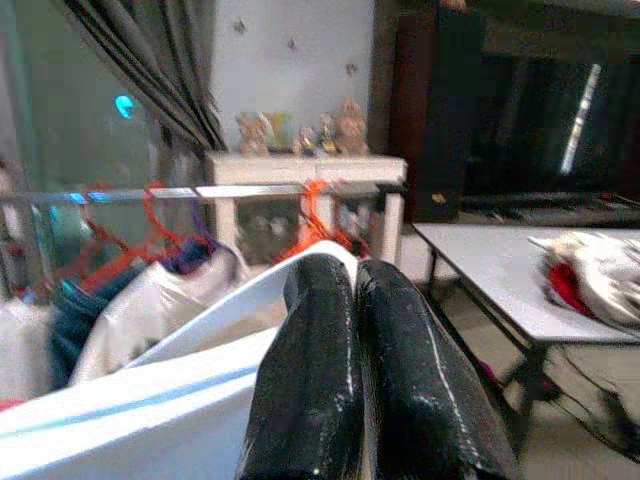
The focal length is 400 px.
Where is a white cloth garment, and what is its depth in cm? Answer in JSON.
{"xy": [161, 300], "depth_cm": 53.5}
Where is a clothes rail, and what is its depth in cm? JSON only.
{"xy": [354, 189], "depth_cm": 67.5}
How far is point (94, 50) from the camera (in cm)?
118.3
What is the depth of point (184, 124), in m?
1.31
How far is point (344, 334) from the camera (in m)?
0.07
